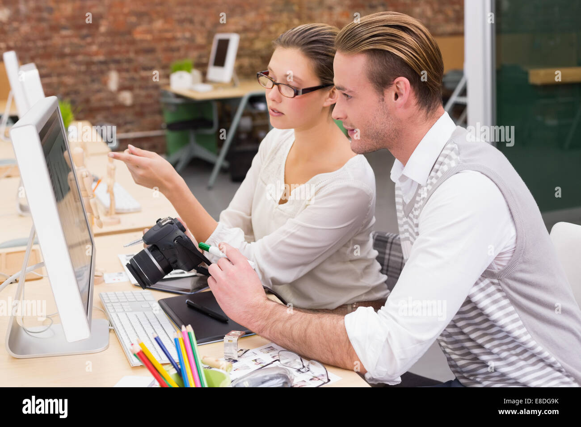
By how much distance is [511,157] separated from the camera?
374 centimetres

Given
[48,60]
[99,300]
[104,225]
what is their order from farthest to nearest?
[48,60] > [104,225] > [99,300]

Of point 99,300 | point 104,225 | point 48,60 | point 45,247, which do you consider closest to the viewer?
point 45,247

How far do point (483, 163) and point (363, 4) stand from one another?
6.28 meters

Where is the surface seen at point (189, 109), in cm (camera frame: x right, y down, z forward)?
(-105, -108, 617)

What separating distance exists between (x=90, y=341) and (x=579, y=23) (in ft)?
9.98

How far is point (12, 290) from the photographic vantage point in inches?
58.3

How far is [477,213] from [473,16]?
9.84ft

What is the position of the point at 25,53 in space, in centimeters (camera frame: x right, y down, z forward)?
(-260, -156, 585)

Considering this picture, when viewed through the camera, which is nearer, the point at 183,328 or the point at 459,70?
the point at 183,328

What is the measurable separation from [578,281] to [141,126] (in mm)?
5613

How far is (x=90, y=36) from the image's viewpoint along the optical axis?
600cm

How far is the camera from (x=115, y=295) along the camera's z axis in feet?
4.71

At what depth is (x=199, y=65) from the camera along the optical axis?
21.1 feet

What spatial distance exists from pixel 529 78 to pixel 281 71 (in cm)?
246

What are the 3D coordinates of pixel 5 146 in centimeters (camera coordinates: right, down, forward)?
(-171, -40, 359)

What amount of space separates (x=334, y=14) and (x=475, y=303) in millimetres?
6194

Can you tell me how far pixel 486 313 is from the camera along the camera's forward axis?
1.10m

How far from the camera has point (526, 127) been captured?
3627 millimetres

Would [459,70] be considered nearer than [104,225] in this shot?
No

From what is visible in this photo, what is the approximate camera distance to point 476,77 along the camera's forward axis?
375 centimetres

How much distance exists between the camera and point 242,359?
1109 mm
